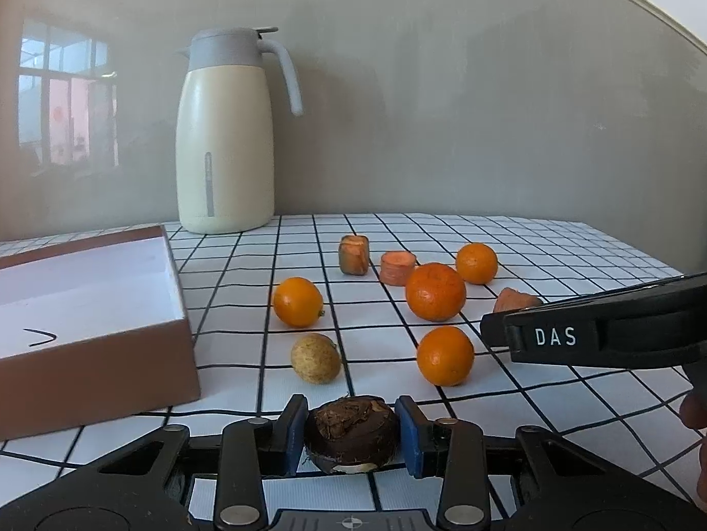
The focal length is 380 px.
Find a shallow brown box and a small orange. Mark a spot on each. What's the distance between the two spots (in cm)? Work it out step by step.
Shallow brown box: at (72, 369), depth ≈ 14.1 cm
Small orange: at (445, 355), depth ≈ 19.1 cm
Gap in the image plane ≈ 17.6 cm
Depth gap = 19.1 − 14.1 = 5.0 cm
Total distance = √(gap in the image plane² + depth gap²) = √(17.6² + 5.0²) = 18.3 cm
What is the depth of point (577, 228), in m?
0.59
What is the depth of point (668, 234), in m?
0.71
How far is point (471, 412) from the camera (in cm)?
18.3
